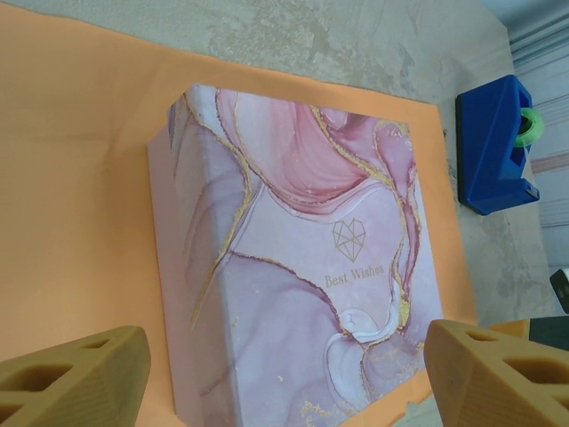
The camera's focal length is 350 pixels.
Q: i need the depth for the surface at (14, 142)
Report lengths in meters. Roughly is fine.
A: 0.15 meters
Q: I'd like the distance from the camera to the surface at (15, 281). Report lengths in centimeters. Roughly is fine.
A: 14 centimeters
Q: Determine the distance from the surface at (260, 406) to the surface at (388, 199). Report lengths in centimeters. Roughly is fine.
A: 13 centimeters
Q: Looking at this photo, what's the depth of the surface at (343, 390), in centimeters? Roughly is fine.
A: 15 centimeters
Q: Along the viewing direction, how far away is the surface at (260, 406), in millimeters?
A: 128 millimeters
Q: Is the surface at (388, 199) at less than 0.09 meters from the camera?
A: nope
